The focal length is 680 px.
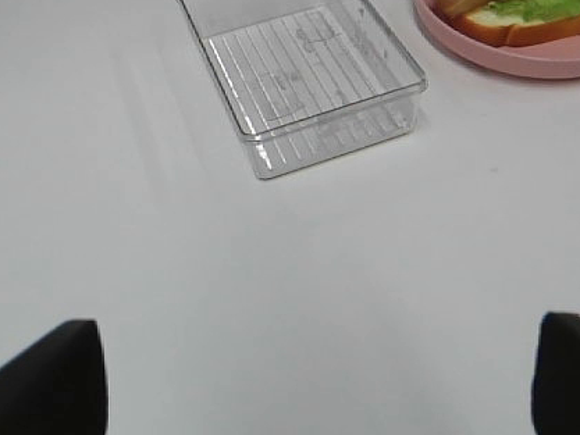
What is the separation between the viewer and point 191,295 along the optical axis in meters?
0.424

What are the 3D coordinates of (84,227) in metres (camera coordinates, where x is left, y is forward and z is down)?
(0.136, 0.464, 0.006)

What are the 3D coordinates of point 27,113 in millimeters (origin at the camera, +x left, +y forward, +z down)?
(203, 539, -81)

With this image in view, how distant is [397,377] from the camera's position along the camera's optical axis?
1.244 ft

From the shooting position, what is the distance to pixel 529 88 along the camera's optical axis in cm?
51.2

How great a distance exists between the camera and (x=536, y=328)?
39.0cm

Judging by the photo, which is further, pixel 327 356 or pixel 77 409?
pixel 327 356

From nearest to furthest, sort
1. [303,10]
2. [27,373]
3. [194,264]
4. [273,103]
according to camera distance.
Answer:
[27,373], [194,264], [273,103], [303,10]

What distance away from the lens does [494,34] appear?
0.527 metres

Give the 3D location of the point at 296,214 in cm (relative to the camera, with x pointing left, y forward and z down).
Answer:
(-0.5, 45.6, -0.2)

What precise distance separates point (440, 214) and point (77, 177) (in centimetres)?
25.5

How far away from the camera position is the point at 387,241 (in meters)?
0.436

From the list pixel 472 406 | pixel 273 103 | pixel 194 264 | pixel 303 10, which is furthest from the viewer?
pixel 303 10

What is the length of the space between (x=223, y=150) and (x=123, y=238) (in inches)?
3.79

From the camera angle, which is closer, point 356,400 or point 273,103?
point 356,400

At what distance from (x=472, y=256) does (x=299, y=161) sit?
0.437 feet

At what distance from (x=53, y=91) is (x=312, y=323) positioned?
298 millimetres

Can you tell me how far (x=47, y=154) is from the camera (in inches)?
20.04

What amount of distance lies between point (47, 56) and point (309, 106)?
23.2 centimetres

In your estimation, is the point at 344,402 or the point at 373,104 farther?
the point at 373,104

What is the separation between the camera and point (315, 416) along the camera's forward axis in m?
0.370

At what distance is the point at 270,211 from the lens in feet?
1.508

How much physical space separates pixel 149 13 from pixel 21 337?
318 mm
